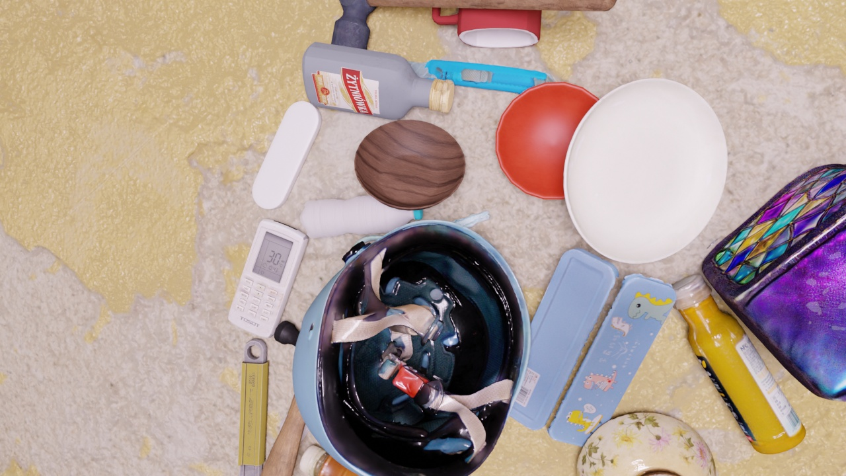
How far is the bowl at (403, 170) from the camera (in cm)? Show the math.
Edge pixels: (354, 164), (465, 164)
Physical size across the view ≈ 12.2 cm
Size in the image = 465 - 354 = 111 px
Focal length ≈ 610 px
Depth = focal length * physical size / size in the image = 610 * 12.2 / 111 = 67.0 cm
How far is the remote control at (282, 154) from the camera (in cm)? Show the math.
Edge pixels: (310, 103), (261, 208)
Physical size across the view ≈ 13.7 cm
Size in the image = sqrt((310 - 261)^2 + (208 - 103)^2) = 116 px
Depth = focal length * physical size / size in the image = 610 * 13.7 / 116 = 72.0 cm
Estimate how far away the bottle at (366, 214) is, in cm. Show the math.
Edge pixels: (299, 219), (414, 212)
Physical size across the view ≈ 13.0 cm
Size in the image = sqrt((414 - 299)^2 + (219 - 212)^2) = 115 px
Depth = focal length * physical size / size in the image = 610 * 13.0 / 115 = 69.0 cm
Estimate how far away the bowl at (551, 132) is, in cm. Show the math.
Edge pixels: (564, 81), (526, 193)
Physical size across the view ≈ 12.6 cm
Size in the image = sqrt((564 - 526)^2 + (193 - 81)^2) = 118 px
Depth = focal length * physical size / size in the image = 610 * 12.6 / 118 = 65.1 cm
